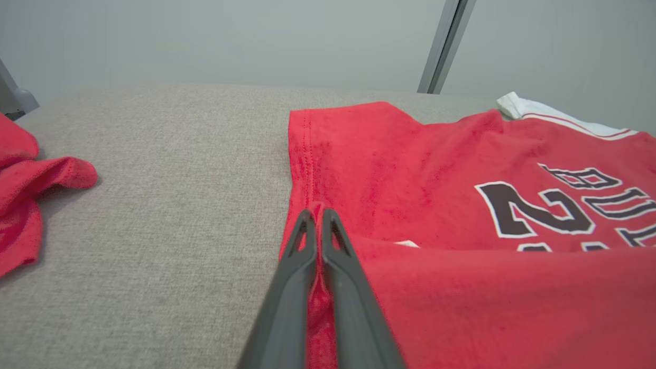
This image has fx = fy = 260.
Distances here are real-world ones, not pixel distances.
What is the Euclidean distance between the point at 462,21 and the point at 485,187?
~55.1 centimeters

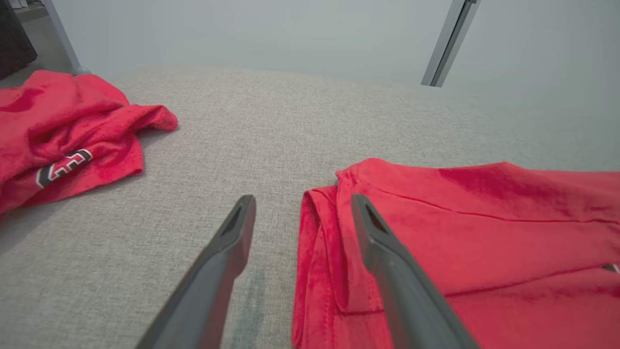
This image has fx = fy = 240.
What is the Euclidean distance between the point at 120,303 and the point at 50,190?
~10.6 centimeters

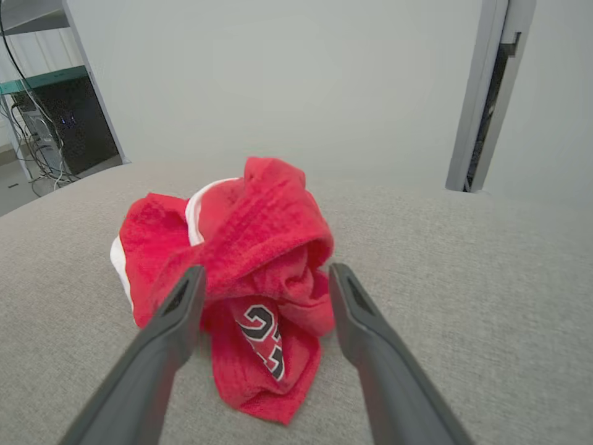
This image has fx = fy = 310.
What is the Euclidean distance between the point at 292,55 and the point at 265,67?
~6.5 centimeters

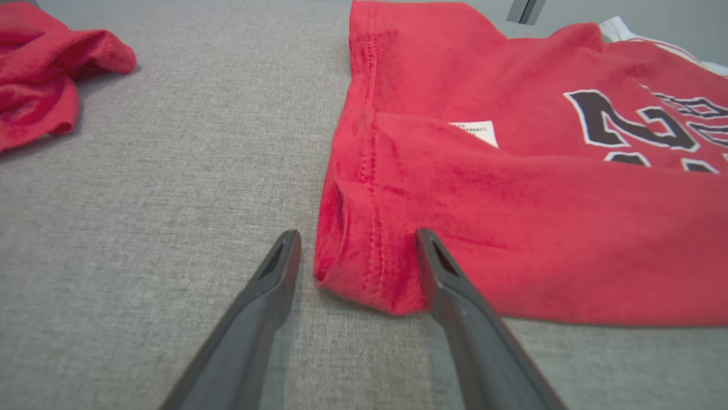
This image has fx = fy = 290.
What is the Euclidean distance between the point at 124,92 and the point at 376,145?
~15.7 centimeters

